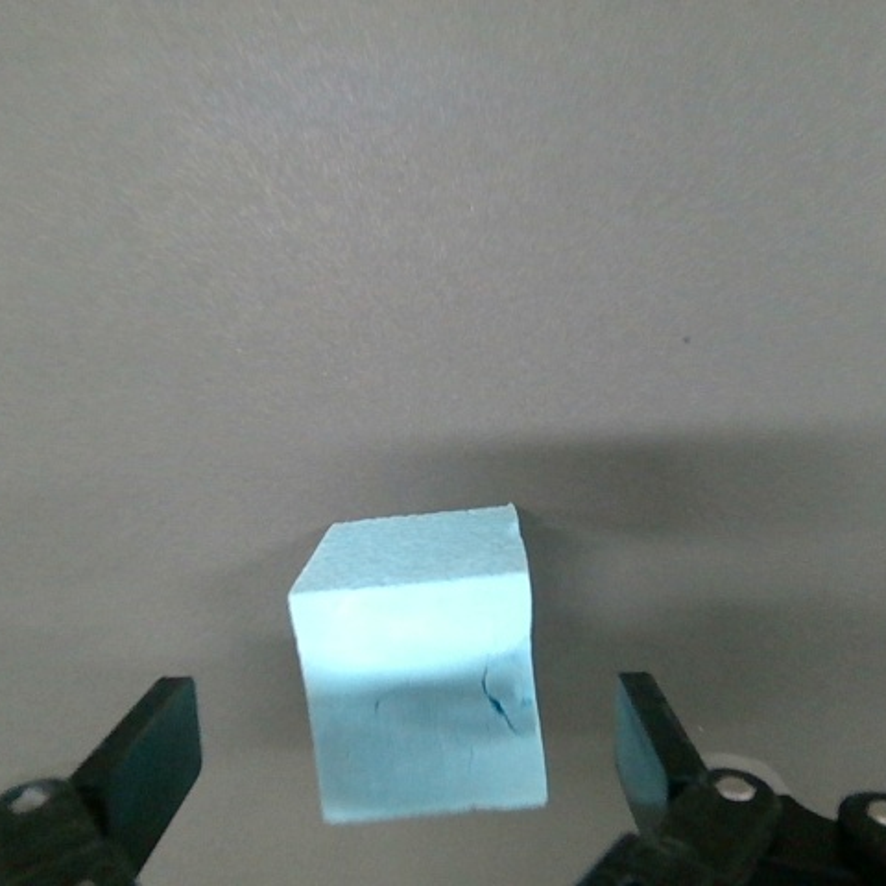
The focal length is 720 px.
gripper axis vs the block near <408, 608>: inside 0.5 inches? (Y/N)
N

